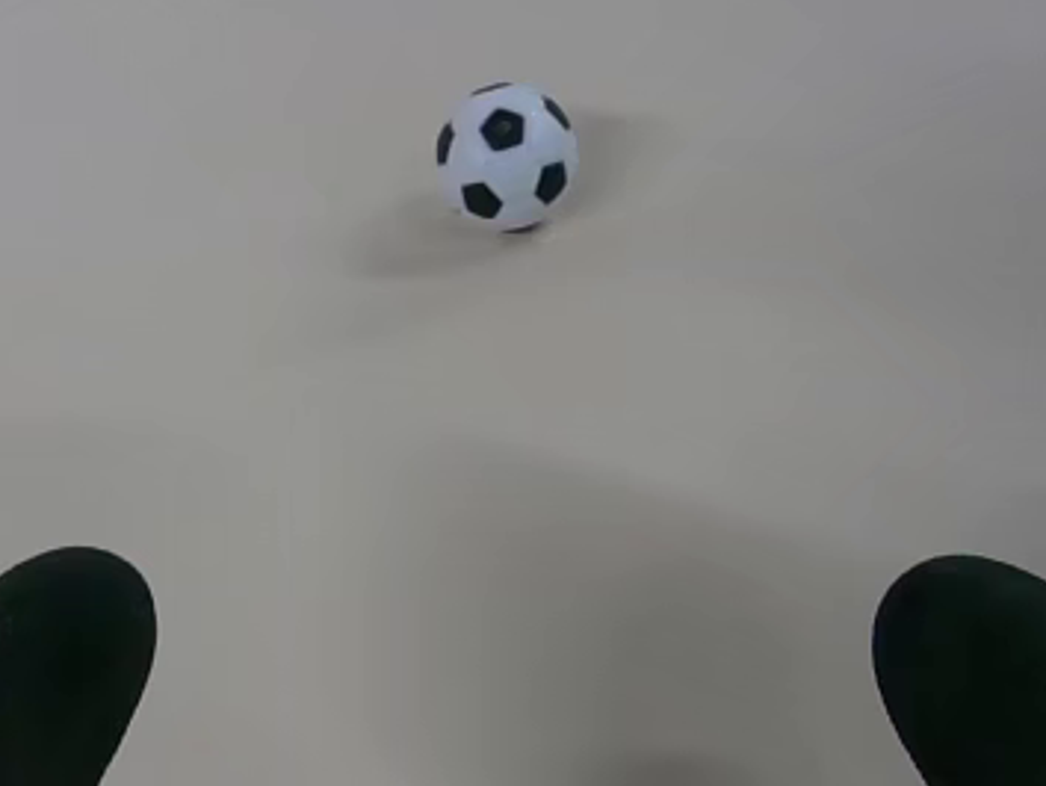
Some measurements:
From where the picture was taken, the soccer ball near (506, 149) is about 17.9cm away.
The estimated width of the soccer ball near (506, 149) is 2.1cm.
